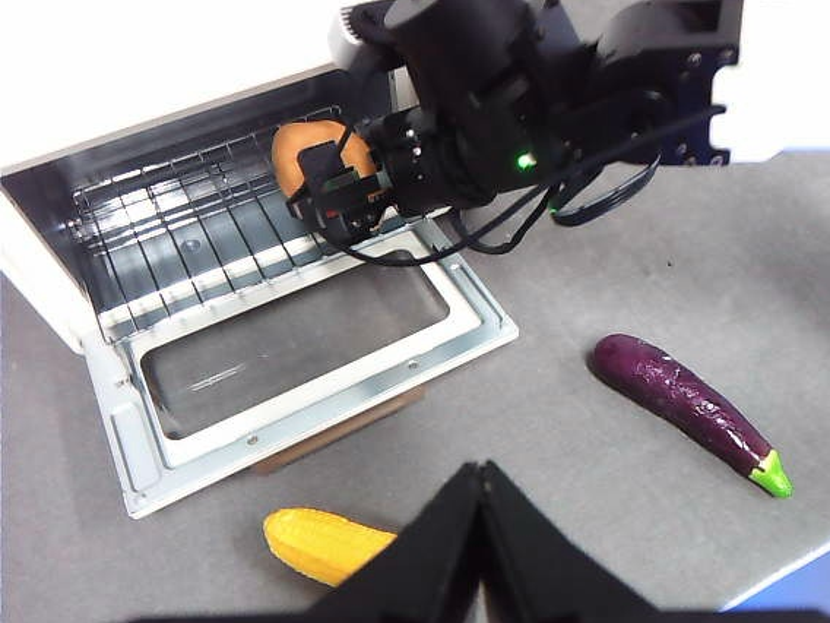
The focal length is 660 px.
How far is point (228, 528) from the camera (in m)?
0.47
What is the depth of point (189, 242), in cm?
56.4
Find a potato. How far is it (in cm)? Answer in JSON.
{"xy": [287, 144], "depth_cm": 46.7}
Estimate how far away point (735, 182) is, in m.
0.65
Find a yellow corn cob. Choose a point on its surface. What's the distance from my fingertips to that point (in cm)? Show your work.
Where the fingertips would meet: pixel (484, 508), depth ≈ 12.3 cm
Yellow corn cob: pixel (325, 546), depth ≈ 41.9 cm
Forward = object depth − fingertip depth = 41.9 − 12.3 = 29.6 cm
Right of the fingertips ≈ -9.8 cm
Down from the fingertips ≈ 9.5 cm
Distance = √(forward² + right² + down²) = √(29.6² + (-9.8)² + 9.5²) = 32.6 cm
